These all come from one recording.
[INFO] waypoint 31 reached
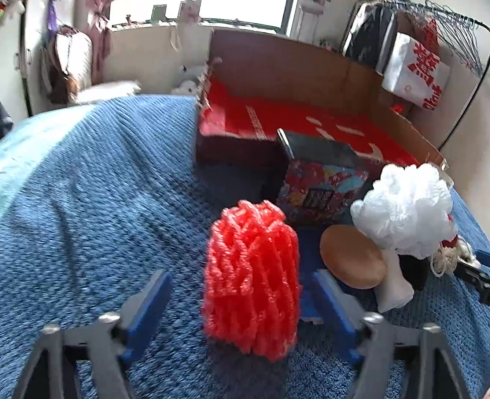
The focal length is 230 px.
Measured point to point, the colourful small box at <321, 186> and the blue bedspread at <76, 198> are 8 inches apart.
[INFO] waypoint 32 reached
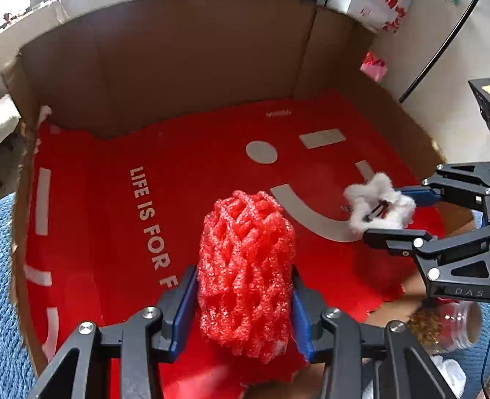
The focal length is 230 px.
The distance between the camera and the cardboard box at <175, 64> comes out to 7 inches.
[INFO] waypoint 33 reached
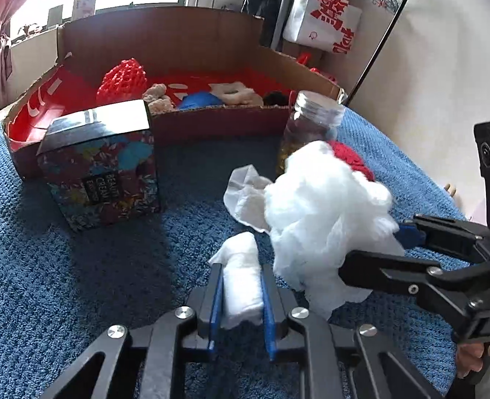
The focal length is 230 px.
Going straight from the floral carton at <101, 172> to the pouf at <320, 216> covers 4 inches.
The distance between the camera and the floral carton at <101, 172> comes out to 4 inches.
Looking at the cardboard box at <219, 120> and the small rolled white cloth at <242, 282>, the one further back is the cardboard box.
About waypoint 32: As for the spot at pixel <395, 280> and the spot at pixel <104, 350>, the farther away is the spot at pixel <395, 280>.
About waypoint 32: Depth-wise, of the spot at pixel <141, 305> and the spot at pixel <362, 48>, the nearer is the spot at pixel <141, 305>.
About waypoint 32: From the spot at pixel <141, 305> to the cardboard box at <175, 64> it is 8 inches.
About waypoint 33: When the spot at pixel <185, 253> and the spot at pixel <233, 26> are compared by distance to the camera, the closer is the spot at pixel <185, 253>.
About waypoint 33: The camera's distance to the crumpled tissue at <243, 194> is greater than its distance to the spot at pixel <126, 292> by 2 inches.
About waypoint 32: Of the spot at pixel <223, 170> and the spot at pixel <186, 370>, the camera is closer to the spot at pixel <186, 370>.
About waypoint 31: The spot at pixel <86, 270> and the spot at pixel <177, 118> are 9 inches apart.
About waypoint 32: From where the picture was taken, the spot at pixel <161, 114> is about 8 inches away.
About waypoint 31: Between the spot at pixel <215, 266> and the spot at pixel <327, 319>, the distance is 2 inches.
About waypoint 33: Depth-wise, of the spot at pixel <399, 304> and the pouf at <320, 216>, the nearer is the pouf at <320, 216>.
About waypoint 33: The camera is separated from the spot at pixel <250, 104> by 11 inches.
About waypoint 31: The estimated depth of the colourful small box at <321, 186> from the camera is 6 inches.
